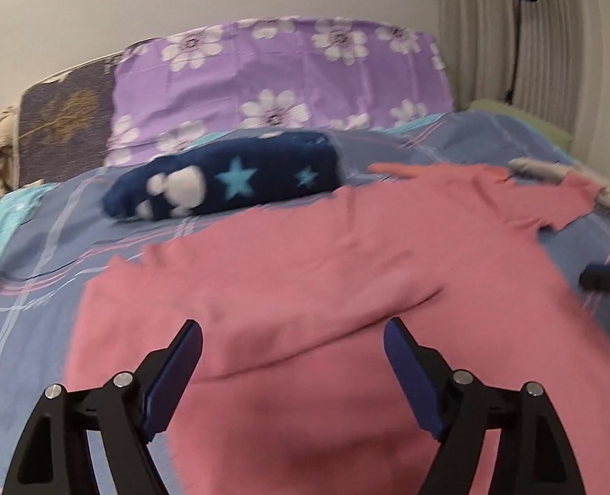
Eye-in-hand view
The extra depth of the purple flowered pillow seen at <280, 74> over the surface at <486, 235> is sixty-one centimetres.
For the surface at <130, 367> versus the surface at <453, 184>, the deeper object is the surface at <453, 184>.
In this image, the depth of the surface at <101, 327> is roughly nineteen centimetres.
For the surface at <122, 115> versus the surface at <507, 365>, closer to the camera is the surface at <507, 365>.
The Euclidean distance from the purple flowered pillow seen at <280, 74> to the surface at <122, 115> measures sixty centimetres.
